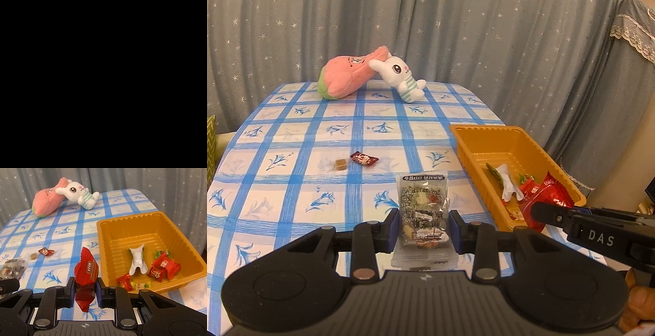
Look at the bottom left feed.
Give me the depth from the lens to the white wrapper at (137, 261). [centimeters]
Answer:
About 34.0 cm.
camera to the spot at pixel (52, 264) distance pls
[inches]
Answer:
About 16.3 in.
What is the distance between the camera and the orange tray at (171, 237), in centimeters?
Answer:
About 37.0 cm.
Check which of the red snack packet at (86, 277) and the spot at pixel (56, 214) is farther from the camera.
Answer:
The spot at pixel (56, 214).
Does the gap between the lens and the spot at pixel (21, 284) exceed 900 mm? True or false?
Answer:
False.
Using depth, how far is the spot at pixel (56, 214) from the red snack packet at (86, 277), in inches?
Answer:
About 25.2 in.
